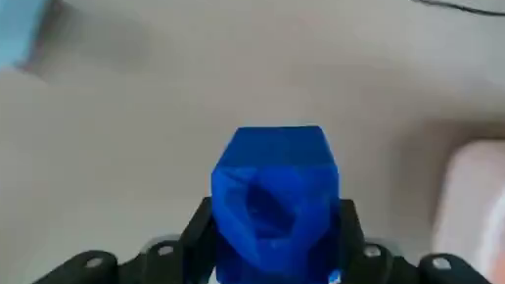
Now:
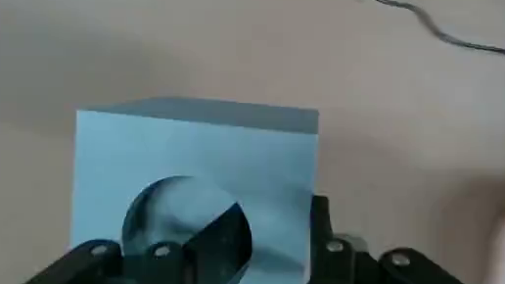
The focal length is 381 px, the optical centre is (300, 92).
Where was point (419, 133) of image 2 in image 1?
[383, 80]
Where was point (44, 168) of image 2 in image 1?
[63, 110]
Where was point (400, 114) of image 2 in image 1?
[366, 63]
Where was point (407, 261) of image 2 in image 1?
on the gripper
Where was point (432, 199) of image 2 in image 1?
[394, 136]
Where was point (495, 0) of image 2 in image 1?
out of view
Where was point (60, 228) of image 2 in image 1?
[80, 159]
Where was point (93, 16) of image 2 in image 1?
out of view
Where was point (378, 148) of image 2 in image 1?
[346, 92]
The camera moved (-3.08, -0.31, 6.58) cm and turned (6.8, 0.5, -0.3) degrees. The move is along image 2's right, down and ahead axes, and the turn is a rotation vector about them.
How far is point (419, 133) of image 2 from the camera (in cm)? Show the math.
Match in image 1: (383, 80)
Lens distortion: small
Corrected for the turn = (383, 80) rotated by (-6.8, -0.5, 0.3) degrees = (380, 126)
Parallax in x = 380 - 419 = -39 px
Pixels from centre = 380 - 300 = 80 px
Depth = (focal length * move right - pixels from centre * move ahead) / parallax = (381 * (-3.08) - 80 * 6.58) / (-39) = (-1173.48 - 526.4) / (-39) = -1699.88 / (-39) = 43.6 cm
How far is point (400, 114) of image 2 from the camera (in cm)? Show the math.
Match in image 1: (366, 63)
Lens distortion: small
Corrected for the turn = (366, 63) rotated by (-6.8, -0.5, 0.3) degrees = (362, 109)
Parallax in x = 362 - 400 = -38 px
Pixels from centre = 362 - 300 = 62 px
Depth = (focal length * move right - pixels from centre * move ahead) / parallax = (381 * (-3.08) - 62 * 6.58) / (-38) = (-1173.48 - 407.96) / (-38) = -1581.44 / (-38) = 41.6 cm
